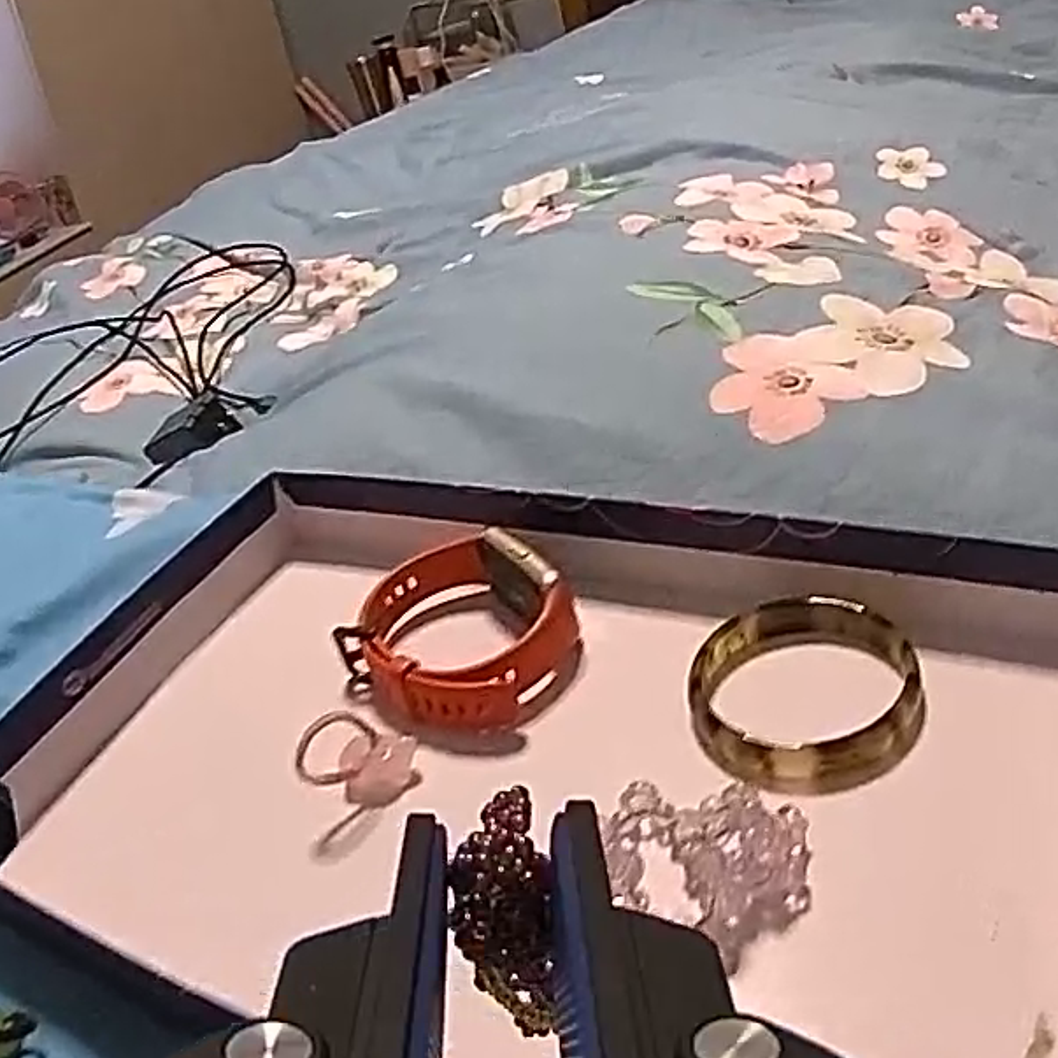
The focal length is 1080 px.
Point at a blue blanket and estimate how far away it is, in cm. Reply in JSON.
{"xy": [1055, 234], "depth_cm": 70.9}
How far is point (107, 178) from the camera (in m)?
2.433
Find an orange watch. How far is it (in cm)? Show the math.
Position in the image: (469, 700)
Edge pixels: (383, 708), (553, 567)
Size in pixels = √((553 − 383)² + (708 − 567)²) = 221 px
Physical size ≈ 6.3 cm
Distance from the camera = focal length × physical size / size in pixels = 1080 × 6.3 / 221 = 30.8 cm
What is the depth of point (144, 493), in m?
0.472
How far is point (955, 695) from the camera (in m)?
0.265
